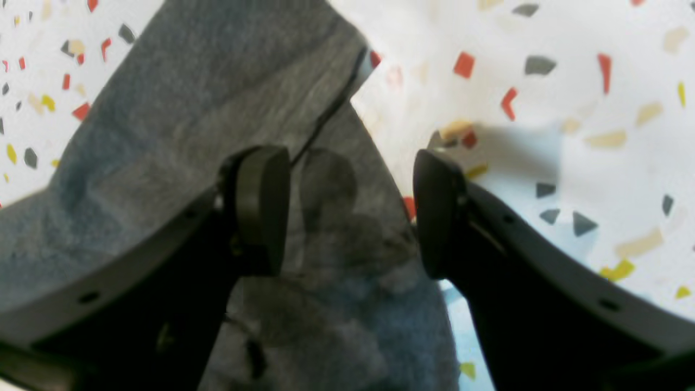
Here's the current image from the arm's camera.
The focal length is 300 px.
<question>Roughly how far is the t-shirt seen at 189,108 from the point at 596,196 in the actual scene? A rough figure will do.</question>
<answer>17 centimetres</answer>
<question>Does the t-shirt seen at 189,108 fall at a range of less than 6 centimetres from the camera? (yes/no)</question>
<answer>no</answer>
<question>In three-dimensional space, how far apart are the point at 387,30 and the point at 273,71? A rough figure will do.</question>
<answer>5 centimetres</answer>
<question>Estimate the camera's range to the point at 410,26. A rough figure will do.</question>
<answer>12 centimetres</answer>
